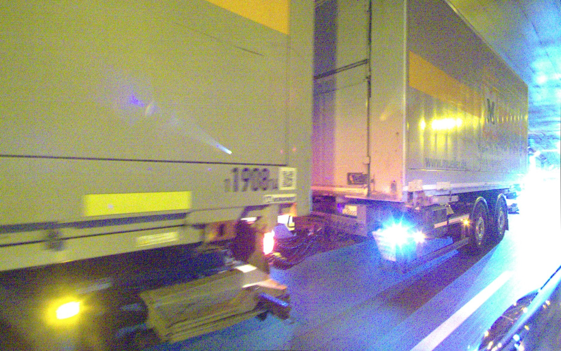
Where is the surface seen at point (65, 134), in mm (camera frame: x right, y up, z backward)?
(-867, 148, -1187)

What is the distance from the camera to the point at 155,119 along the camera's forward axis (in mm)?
1389

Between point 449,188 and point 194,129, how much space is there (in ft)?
12.6

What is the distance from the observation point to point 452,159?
13.9ft

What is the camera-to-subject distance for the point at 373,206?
3986mm

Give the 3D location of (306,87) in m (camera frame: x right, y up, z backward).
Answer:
(0.23, 0.62, -2.21)

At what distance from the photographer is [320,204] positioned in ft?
13.5

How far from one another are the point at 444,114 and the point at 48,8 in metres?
4.37

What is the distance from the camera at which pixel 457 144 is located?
4.34 m

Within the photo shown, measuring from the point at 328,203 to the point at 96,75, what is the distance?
347 cm

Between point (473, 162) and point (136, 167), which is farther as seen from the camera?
point (473, 162)

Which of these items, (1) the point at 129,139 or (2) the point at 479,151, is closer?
(1) the point at 129,139

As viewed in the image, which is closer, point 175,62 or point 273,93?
point 175,62

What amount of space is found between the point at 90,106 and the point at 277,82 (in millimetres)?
1207

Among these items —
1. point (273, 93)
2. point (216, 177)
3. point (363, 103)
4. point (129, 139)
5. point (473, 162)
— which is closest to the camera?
point (129, 139)

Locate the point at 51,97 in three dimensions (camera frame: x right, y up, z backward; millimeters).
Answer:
(-923, 292, -1187)

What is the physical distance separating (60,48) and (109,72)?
23 centimetres

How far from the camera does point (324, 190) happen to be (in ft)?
13.6

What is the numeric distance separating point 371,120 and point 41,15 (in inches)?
127

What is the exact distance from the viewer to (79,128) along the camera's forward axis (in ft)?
3.94

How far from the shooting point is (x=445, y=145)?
4088 mm

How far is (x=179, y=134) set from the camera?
148cm

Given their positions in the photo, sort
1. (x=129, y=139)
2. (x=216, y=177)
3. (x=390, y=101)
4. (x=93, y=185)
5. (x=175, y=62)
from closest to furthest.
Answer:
(x=93, y=185) < (x=129, y=139) < (x=175, y=62) < (x=216, y=177) < (x=390, y=101)
